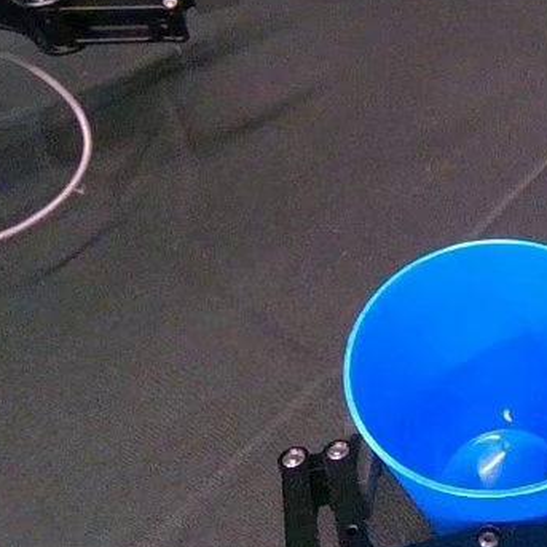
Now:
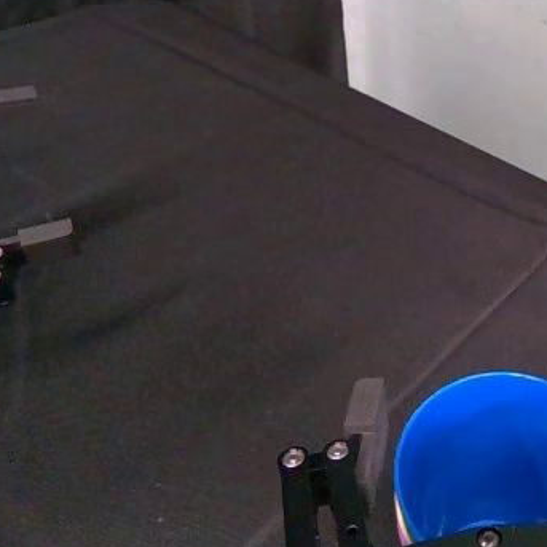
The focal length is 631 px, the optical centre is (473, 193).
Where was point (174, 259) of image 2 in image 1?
[304, 69]
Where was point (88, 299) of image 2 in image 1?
[231, 104]
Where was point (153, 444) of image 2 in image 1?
[322, 202]
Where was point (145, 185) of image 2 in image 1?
[261, 19]
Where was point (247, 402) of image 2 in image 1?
[403, 166]
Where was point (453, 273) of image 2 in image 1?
out of view
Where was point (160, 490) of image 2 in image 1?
[337, 234]
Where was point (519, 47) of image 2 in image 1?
out of view
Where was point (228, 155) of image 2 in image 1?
out of view
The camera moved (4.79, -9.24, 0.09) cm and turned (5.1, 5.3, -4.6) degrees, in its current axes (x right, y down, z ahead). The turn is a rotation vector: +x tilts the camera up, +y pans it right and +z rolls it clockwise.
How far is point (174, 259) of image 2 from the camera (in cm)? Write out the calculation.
In image 1: (304, 69)
Lens distortion: small
Without the rotation = (304, 69) rotated by (-5.1, -5.3, 4.6) degrees = (251, 108)
Disparity in y = 108 - 259 = -151 px
Pixels from centre = 108 - 193 = -85 px
Depth = (focal length * move down - pixels from centre * move ahead) / disparity = (631 * (-9.24) - (-85) * 0.09) / (-151) = (-5830.44 - (-7.65)) / (-151) = -5822.79 / (-151) = 38.6 cm
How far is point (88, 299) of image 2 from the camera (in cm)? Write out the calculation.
In image 1: (231, 104)
Lens distortion: small
Without the rotation = (231, 104) rotated by (-5.1, -5.3, 4.6) degrees = (170, 136)
Disparity in y = 136 - 299 = -163 px
Pixels from centre = 136 - 193 = -57 px
Depth = (focal length * move down - pixels from centre * move ahead) / disparity = (631 * (-9.24) - (-57) * 0.09) / (-163) = (-5830.44 - (-5.13)) / (-163) = -5825.31 / (-163) = 35.7 cm
